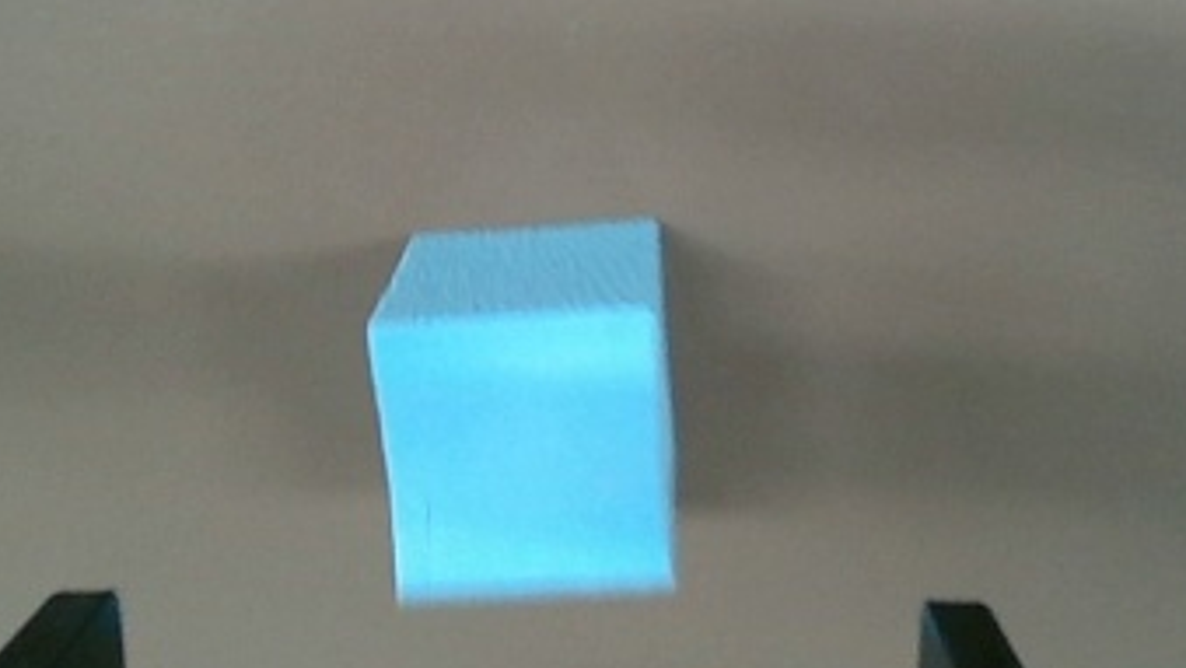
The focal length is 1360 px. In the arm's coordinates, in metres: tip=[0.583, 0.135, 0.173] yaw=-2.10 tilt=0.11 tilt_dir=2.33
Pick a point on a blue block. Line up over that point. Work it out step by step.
Blue block: at (519, 358)
Spot straight below the gripper: (583, 302)
Gap right in the image ≈ -0.013 m
Gap up in the image ≈ -0.010 m
Image right, in the arm's axes = (cos(yaw), sin(yaw)) = (cos(-2.10), sin(-2.10)) = (-0.505, -0.863)
Image up, in the arm's axes = (-sin(yaw), cos(yaw)) = (0.863, -0.505)
Move = gap right × image right + gap up × image up = -0.013 × (-0.505, -0.863) + (-0.010) × (0.863, -0.505) = (-0.002, 0.016) m
Goal = tip + move = (0.583, 0.135) + (-0.002, 0.016) = (0.581, 0.151) m
Length of the move = √((-0.002)² + 0.016²) = 0.016 m
Lined up before moving (within 0.02 m)? 0.016 < 0.02, so yes
